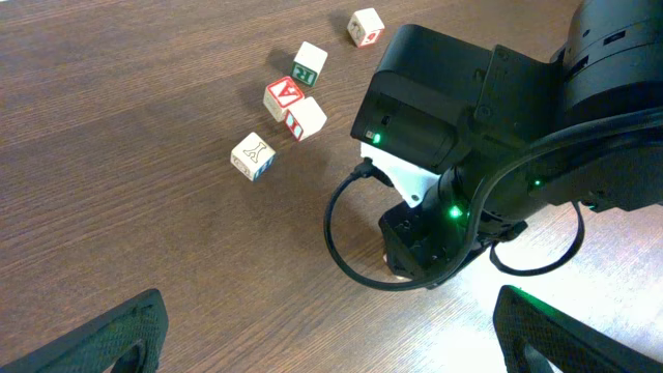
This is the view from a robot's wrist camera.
Approach-axis distance from fingertips to the block at (252, 154), please.
228 mm
How far must I translate sideways so my jaws align with the block at (252, 154)?
left: 75 mm
